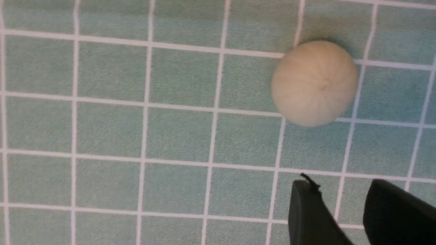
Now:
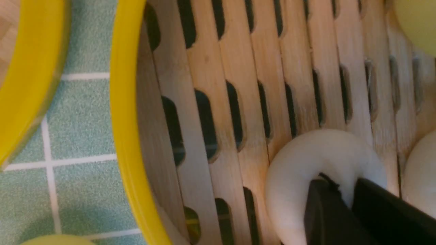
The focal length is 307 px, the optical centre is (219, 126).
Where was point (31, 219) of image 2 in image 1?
out of view
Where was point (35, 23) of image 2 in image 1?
out of view
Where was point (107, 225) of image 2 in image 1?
out of view
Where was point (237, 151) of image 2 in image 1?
out of view
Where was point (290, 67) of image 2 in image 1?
out of view
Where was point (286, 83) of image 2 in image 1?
out of view
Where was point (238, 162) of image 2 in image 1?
out of view
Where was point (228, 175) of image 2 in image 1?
out of view
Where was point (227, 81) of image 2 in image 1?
out of view
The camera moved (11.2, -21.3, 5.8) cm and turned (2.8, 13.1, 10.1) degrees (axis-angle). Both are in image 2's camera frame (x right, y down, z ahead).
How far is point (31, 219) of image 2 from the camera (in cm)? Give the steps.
Match in image 1: out of view, so can't triangulate
Estimated depth ≈ 14.7 cm
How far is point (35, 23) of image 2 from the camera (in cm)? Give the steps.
Match in image 1: out of view, so can't triangulate
Estimated depth ≈ 12.0 cm
